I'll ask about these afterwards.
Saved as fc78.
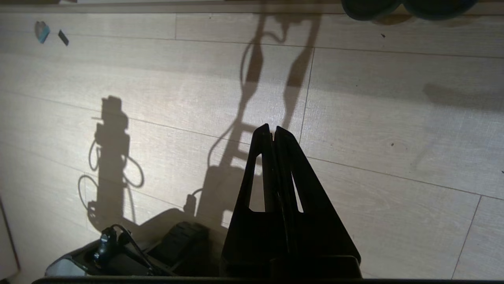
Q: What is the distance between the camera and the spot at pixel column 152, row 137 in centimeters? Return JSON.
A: {"result_cm": 63.4}
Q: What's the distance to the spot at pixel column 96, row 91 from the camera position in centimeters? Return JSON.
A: {"result_cm": 69.2}
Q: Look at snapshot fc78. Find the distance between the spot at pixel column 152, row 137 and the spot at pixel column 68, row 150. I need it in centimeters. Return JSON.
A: {"result_cm": 36.3}
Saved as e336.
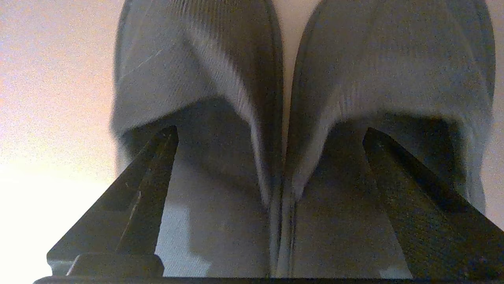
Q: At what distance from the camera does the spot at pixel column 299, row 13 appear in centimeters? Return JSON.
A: {"result_cm": 15.0}
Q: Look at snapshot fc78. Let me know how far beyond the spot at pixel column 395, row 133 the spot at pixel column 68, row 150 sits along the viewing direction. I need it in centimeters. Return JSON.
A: {"result_cm": 37.6}
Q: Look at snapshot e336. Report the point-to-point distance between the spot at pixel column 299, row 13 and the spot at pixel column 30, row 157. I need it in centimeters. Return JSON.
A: {"result_cm": 19.4}
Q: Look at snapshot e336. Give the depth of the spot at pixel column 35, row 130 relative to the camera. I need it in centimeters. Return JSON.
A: {"result_cm": 16.7}
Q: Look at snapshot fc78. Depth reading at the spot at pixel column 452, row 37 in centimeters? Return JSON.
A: {"result_cm": 36.0}
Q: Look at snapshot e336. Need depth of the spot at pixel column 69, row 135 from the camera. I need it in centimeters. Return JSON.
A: {"result_cm": 16.4}
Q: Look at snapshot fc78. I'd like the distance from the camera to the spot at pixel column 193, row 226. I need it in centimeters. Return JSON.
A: {"result_cm": 58.1}
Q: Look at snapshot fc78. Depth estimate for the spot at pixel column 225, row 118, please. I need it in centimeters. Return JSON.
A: {"result_cm": 53.9}
